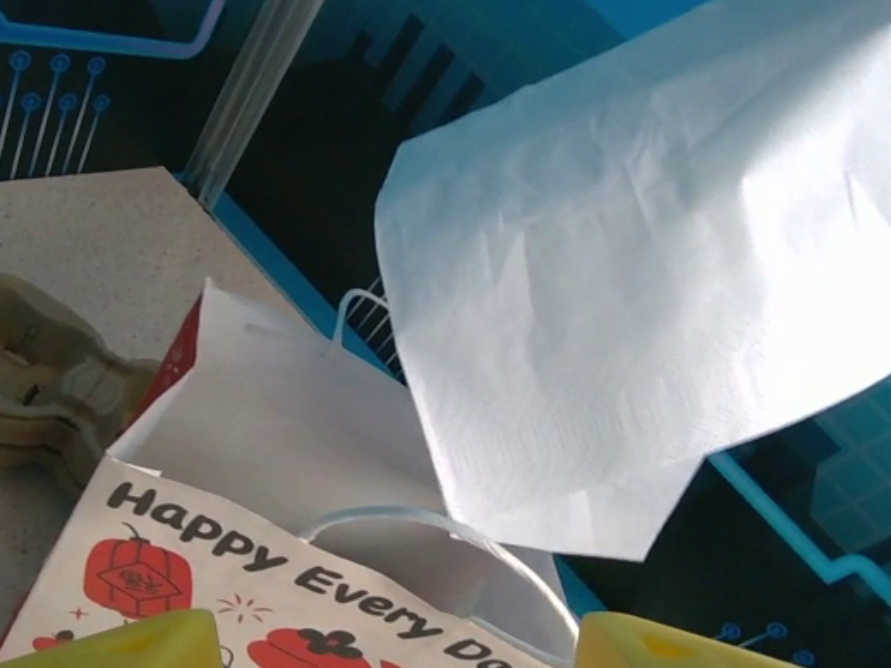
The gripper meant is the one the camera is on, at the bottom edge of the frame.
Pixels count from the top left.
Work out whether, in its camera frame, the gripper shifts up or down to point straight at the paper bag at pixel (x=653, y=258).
up
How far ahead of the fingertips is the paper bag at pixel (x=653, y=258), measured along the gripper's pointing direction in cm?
12.8 centimeters
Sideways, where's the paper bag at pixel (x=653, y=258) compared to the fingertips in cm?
7.5 centimeters right
